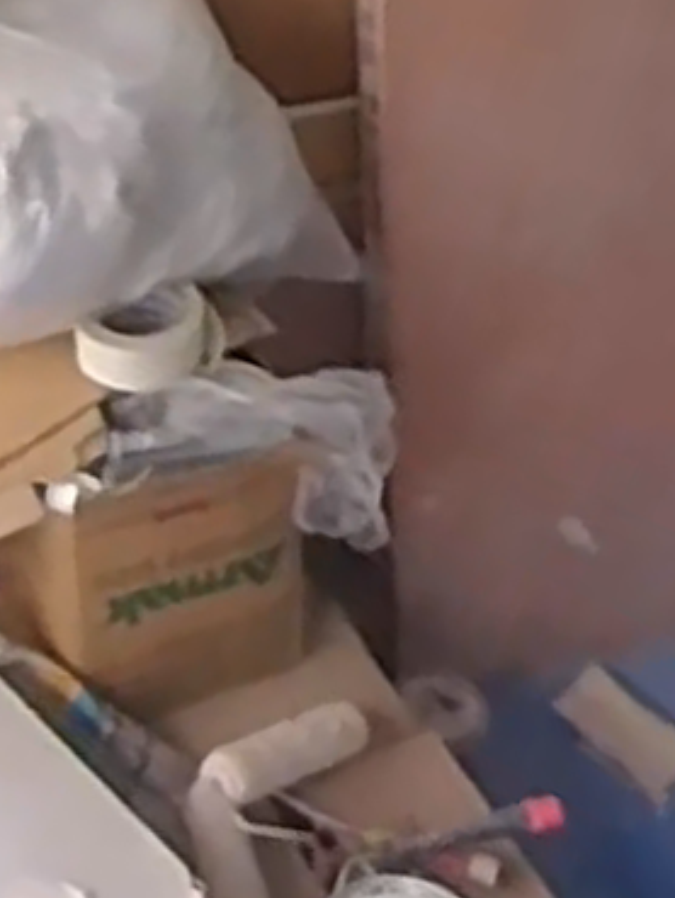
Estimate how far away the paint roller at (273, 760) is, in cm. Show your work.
Endpoints: (201, 780), (363, 714)
Physical size ≈ 16.1 cm
Size in the image = √((363 − 201)² + (780 − 714)²) = 175 px
Focal length ≈ 1800 px
Depth = focal length × physical size ÷ size in the image = 1800 × 16.1 ÷ 175 = 165.6 cm
